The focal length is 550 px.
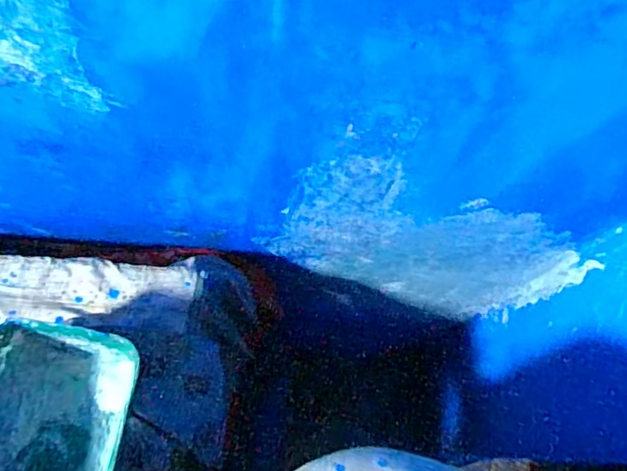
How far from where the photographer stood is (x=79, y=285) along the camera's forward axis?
65.6cm

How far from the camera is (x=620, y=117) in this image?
0.467 m

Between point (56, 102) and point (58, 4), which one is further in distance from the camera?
point (56, 102)

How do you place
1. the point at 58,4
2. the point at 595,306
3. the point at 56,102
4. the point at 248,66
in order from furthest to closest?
the point at 595,306
the point at 56,102
the point at 248,66
the point at 58,4

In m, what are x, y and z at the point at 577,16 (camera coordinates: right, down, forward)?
(0.173, -0.145, 0.363)

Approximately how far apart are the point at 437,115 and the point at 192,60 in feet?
0.694

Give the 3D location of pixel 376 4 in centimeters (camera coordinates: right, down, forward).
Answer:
(4.1, -15.3, 35.8)

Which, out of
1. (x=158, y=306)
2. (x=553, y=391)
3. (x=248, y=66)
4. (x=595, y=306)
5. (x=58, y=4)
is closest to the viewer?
(x=58, y=4)

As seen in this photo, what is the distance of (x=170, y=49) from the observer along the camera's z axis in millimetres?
402

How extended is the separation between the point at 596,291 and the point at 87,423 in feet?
2.024

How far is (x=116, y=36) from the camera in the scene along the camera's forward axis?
386mm

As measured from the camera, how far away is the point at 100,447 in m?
0.570

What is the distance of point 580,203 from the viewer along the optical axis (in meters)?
0.622

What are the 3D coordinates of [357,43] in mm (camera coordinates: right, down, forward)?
(31, -139, 394)

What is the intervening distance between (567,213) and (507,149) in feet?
0.572

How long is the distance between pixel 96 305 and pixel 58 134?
21.3cm

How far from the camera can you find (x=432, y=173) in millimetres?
563

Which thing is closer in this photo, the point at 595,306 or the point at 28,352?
the point at 28,352

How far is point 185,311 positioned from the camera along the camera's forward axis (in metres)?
0.651

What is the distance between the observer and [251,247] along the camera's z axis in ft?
2.542

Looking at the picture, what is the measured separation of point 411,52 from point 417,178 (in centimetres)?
19.2

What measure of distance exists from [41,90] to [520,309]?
2.494ft

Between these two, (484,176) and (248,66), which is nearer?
(248,66)
